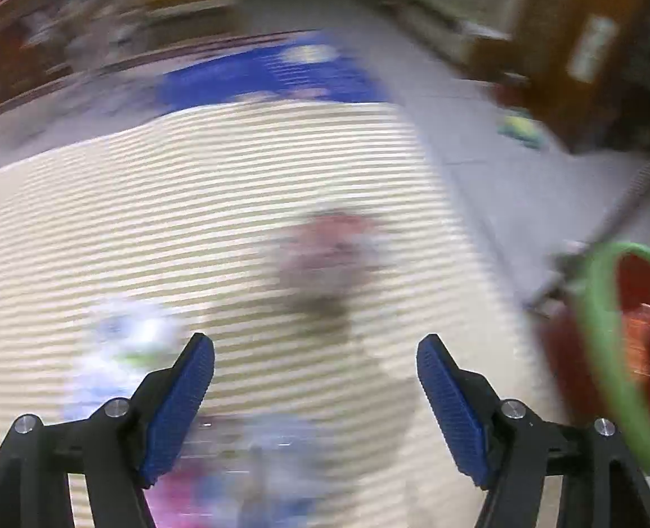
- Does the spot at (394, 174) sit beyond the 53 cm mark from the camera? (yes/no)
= No
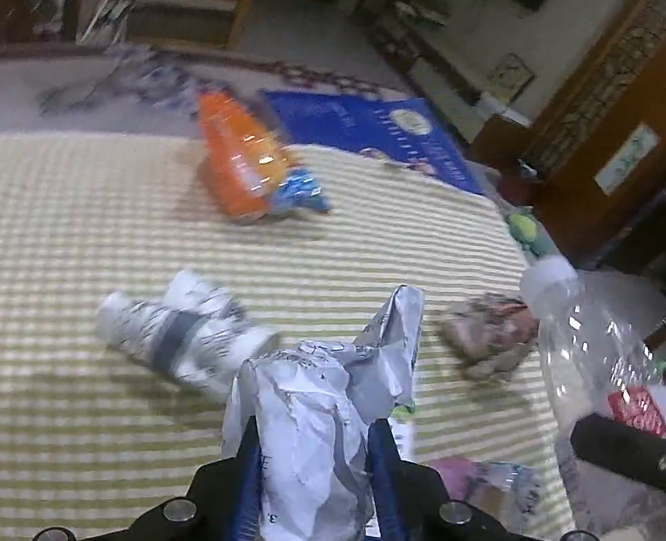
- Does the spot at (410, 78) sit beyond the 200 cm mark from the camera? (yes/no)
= Yes
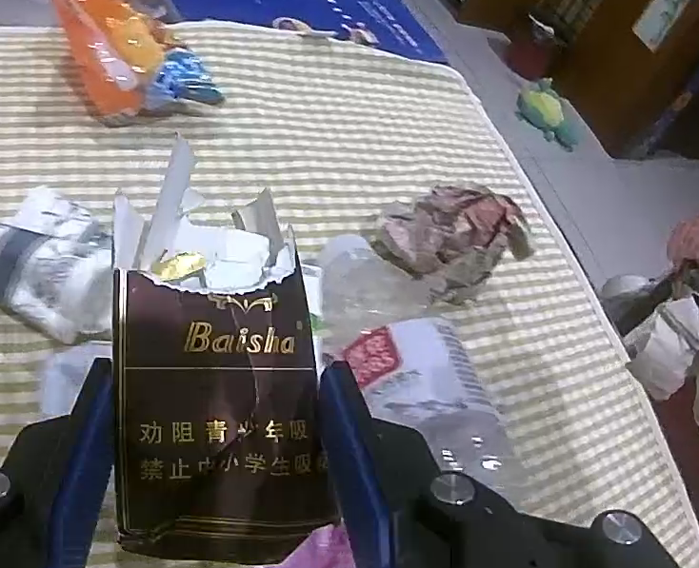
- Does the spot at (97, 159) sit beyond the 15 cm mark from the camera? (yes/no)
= Yes
